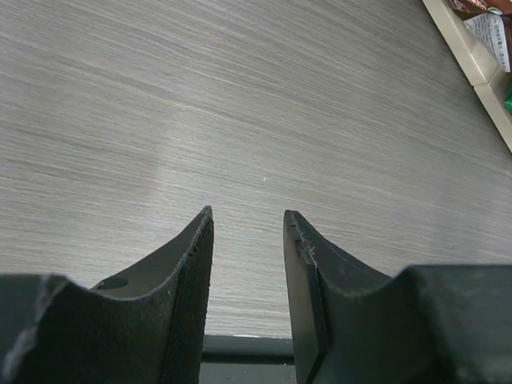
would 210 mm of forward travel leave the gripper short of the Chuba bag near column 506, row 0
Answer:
Yes
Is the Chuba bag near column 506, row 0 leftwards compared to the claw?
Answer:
No
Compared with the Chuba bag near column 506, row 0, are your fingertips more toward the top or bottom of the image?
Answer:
Bottom
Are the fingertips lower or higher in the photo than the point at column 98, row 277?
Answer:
Higher
